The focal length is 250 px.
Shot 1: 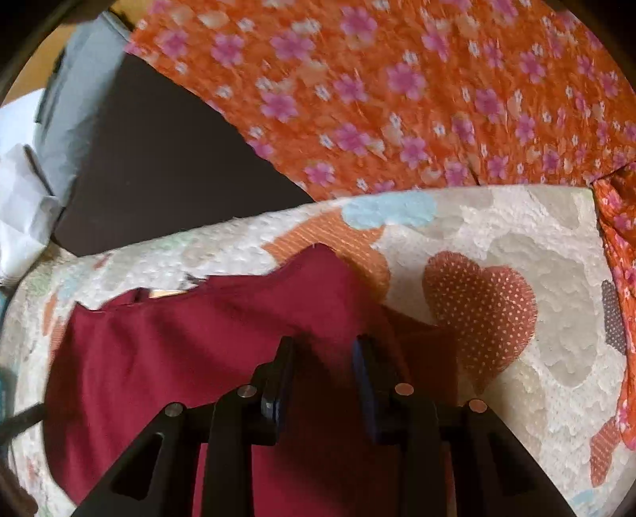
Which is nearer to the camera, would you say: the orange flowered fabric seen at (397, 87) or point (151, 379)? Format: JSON {"answer": "point (151, 379)"}
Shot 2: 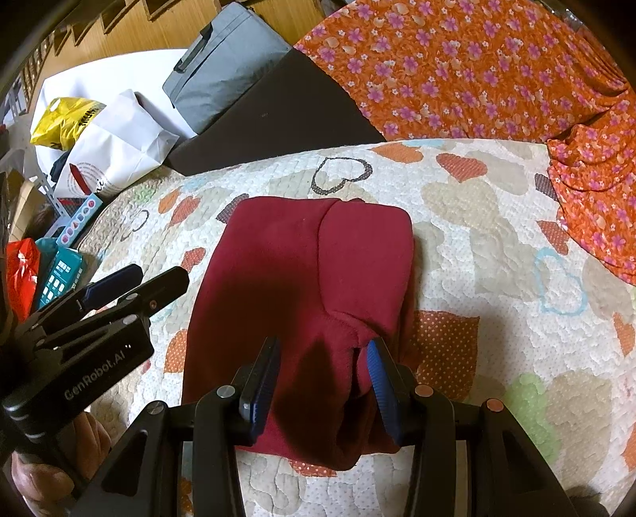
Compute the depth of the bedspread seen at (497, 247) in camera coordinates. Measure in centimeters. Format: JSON {"answer_cm": 23}
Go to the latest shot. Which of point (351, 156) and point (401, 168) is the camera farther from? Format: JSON {"answer": "point (351, 156)"}
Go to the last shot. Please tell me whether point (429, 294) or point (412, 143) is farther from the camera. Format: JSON {"answer": "point (412, 143)"}
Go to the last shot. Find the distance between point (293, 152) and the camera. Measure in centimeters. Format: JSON {"answer_cm": 52}
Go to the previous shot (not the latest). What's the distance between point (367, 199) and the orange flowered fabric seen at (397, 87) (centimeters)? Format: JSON {"answer_cm": 11}
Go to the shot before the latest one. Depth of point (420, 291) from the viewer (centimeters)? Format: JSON {"answer_cm": 15}
